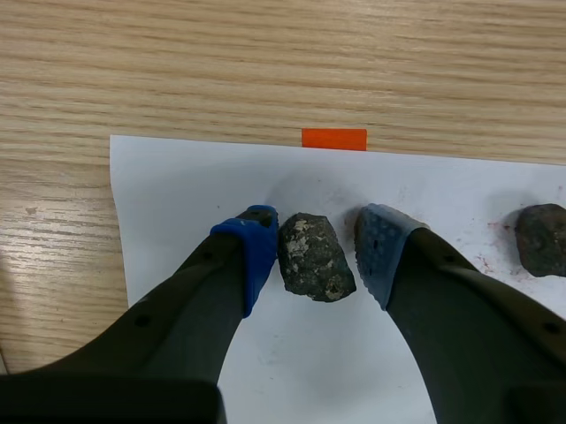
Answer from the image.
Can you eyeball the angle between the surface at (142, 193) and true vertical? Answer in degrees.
89 degrees
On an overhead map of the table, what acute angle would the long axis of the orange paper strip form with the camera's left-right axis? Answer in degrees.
3 degrees
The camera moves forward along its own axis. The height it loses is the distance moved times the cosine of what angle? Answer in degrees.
21 degrees
